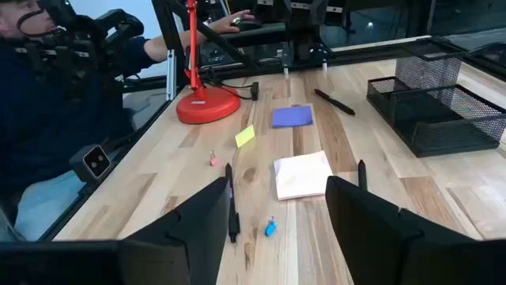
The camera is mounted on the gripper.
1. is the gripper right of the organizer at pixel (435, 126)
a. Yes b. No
b. No
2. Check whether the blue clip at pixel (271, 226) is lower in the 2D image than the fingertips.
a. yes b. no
a. yes
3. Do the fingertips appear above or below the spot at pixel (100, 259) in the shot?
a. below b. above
b. above
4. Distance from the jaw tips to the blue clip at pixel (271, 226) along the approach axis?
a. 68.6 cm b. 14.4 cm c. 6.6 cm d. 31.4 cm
b. 14.4 cm
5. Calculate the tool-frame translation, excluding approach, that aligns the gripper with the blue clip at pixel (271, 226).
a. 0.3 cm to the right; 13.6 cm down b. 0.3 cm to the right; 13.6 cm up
a. 0.3 cm to the right; 13.6 cm down
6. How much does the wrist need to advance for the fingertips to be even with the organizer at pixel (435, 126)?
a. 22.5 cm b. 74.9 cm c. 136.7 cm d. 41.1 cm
a. 22.5 cm
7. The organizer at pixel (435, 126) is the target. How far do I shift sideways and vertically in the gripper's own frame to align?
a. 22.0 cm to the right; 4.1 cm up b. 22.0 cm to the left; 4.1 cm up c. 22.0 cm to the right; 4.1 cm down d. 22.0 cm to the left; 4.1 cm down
c. 22.0 cm to the right; 4.1 cm down
